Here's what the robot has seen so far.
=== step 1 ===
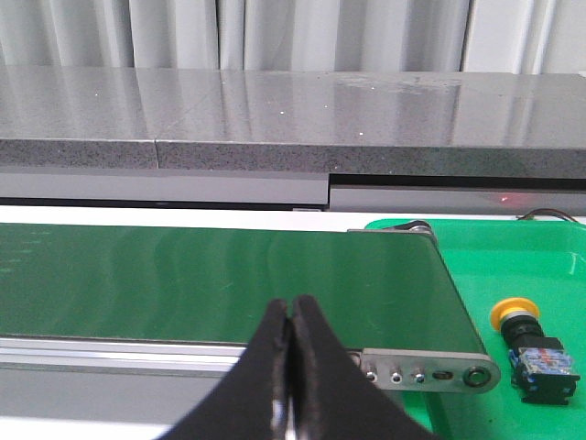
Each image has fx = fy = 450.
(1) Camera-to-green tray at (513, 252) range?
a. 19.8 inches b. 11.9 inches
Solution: a
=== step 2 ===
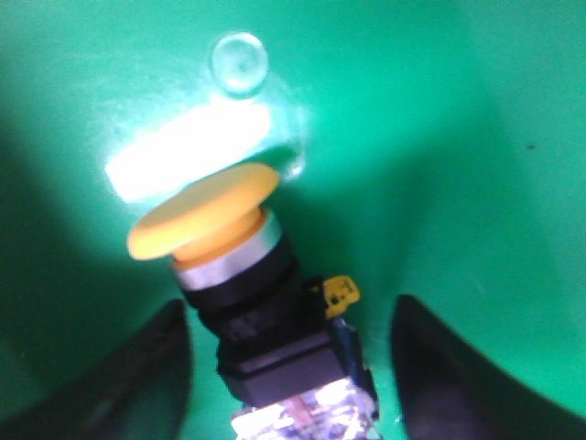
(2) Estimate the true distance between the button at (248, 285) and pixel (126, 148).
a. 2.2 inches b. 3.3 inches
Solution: a
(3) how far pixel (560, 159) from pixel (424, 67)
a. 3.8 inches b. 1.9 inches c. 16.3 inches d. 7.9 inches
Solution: b
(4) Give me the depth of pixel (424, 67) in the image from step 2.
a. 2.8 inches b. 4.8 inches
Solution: b
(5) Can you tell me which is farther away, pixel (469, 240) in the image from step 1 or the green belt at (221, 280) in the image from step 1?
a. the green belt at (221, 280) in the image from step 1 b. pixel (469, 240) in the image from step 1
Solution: b
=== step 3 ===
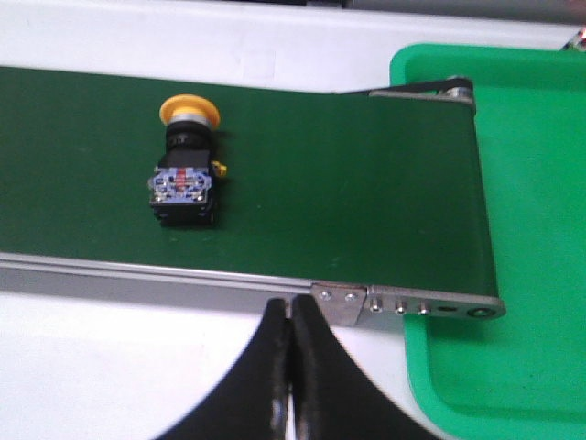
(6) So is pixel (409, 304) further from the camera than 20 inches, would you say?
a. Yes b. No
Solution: b
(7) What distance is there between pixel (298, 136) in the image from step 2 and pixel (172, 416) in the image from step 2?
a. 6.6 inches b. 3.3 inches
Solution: b
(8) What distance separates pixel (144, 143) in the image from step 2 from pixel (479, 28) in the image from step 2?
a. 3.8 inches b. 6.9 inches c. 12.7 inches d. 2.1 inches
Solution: a
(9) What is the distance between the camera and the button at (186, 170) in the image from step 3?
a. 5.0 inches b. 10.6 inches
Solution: b
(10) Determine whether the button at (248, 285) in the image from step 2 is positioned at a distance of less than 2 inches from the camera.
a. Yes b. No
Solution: b
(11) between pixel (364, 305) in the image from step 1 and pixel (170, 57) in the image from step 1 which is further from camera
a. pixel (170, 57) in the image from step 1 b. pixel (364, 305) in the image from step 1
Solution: a
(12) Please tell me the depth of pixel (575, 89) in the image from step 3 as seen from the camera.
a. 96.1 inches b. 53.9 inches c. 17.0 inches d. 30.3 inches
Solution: c
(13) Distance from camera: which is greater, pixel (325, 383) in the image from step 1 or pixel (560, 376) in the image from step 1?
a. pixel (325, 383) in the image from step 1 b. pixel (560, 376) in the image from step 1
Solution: b
